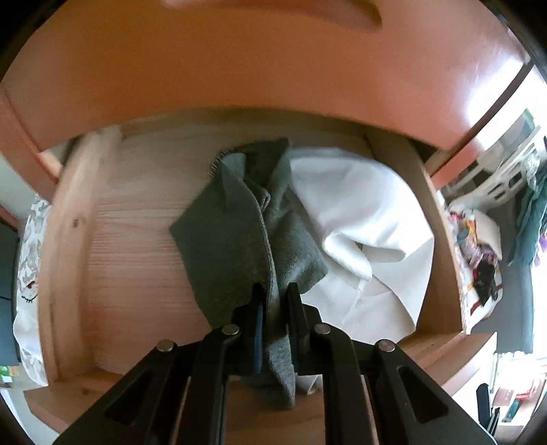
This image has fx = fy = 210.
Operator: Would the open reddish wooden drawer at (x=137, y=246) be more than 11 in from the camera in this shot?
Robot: No
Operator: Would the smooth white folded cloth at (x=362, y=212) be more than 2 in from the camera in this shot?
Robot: Yes
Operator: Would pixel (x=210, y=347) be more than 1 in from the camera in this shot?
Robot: Yes
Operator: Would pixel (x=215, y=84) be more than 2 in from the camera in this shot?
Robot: Yes
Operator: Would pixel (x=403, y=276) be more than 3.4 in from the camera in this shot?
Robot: Yes
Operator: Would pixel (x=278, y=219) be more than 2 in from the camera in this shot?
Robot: Yes
